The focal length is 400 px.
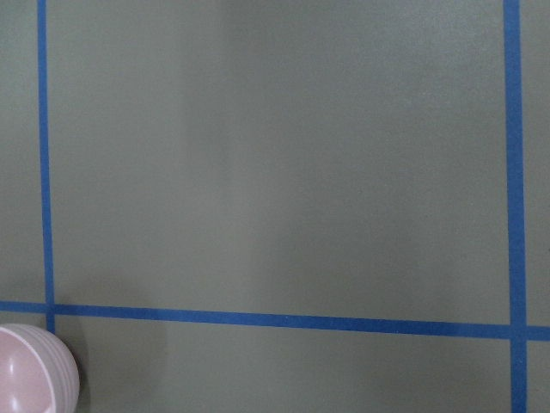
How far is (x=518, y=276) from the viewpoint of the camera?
273 millimetres

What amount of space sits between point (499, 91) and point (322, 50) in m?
0.130

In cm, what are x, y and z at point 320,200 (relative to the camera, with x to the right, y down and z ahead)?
(3.5, -0.3, 30.9)

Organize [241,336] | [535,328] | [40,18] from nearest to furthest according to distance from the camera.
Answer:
1. [535,328]
2. [241,336]
3. [40,18]

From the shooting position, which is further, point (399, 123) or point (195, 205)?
point (195, 205)

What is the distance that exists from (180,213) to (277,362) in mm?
146

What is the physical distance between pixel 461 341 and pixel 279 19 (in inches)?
10.98

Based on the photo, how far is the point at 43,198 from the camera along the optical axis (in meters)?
0.377

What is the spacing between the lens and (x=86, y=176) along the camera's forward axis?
364mm

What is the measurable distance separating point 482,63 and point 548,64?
42 millimetres

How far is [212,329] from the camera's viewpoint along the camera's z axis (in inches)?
13.11

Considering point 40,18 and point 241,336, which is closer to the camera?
point 241,336

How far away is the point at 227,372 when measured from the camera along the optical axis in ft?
1.082

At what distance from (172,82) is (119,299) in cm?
19.8

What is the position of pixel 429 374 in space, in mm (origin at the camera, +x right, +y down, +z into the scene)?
(112, 123, 288)

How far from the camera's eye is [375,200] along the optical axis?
297mm

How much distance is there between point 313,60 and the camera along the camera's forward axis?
12.16 inches

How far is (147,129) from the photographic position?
34.7 centimetres

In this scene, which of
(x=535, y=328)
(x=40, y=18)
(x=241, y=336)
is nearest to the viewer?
(x=535, y=328)

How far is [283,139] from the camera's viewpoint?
12.43 inches

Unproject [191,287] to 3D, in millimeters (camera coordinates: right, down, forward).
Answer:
(-72, 70, 338)

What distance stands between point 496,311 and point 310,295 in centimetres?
13.1
